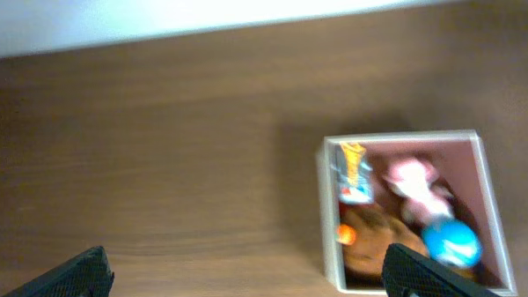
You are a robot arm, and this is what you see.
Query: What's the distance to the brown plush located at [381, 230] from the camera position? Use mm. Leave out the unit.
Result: 359
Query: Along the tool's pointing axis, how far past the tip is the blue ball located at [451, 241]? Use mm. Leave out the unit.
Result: 195
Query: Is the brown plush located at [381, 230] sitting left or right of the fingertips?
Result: right
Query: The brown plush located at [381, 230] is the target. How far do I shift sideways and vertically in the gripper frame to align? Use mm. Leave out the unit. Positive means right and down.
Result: (166, 166)
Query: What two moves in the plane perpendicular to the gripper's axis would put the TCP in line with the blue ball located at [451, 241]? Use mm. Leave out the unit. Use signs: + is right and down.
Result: (246, 168)
